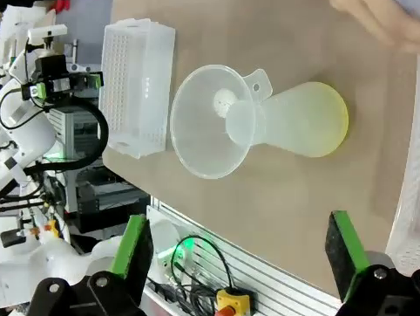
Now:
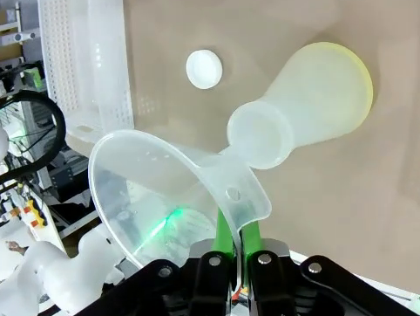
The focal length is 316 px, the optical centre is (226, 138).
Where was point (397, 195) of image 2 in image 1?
[369, 213]
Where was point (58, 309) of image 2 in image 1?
hidden
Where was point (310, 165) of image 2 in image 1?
[299, 185]
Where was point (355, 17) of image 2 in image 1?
[339, 64]
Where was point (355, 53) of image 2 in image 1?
[338, 92]
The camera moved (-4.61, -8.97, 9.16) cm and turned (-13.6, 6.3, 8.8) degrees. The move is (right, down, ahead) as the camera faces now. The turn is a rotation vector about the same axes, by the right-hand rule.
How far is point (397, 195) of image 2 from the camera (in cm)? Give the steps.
Match in image 1: (369, 213)
Lens distortion: too large to triangulate
Estimated depth ≈ 33.2 cm
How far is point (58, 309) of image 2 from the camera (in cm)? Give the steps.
Match in image 1: hidden, so can't triangulate
Estimated depth ≈ 59.8 cm
